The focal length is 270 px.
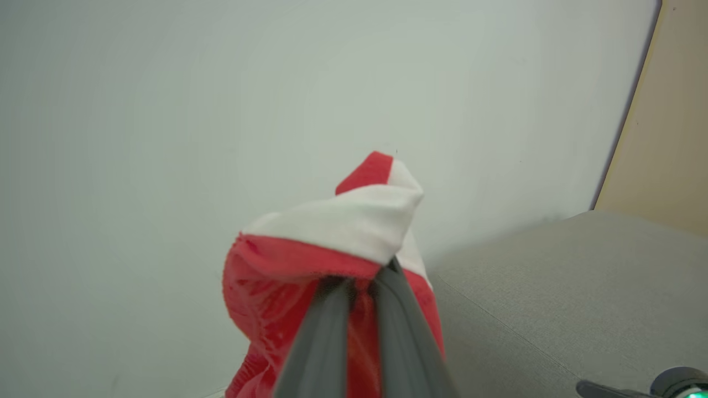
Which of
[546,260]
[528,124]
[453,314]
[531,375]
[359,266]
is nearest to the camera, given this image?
[359,266]

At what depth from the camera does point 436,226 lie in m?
0.808

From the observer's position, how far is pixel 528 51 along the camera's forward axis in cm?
74.9

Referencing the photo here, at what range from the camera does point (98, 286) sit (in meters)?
0.418

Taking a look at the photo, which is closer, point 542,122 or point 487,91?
point 487,91

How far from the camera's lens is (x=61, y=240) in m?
0.376

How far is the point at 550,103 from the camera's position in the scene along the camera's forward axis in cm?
89.3

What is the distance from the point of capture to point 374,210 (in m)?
0.076

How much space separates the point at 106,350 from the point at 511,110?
112.0 cm

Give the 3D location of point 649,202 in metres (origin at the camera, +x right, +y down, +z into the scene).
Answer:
(1.309, -0.039, 1.138)

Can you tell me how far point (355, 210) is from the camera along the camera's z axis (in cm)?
7.5

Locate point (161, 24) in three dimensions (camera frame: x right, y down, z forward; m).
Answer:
(-0.269, -0.259, 0.360)

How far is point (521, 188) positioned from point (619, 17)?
761mm

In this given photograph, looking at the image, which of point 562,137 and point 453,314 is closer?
point 453,314

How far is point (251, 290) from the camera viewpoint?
9.3cm

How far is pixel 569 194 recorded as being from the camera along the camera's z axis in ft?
4.020

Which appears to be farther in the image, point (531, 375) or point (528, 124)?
point (528, 124)

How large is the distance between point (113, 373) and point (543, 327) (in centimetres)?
79.3

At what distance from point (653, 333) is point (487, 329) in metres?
0.278

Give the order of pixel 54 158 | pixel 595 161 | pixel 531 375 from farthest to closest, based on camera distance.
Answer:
pixel 595 161 → pixel 531 375 → pixel 54 158

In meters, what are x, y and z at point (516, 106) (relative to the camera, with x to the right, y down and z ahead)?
(0.494, -0.317, 0.811)

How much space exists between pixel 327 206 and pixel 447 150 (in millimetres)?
717

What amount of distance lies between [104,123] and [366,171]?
459 millimetres
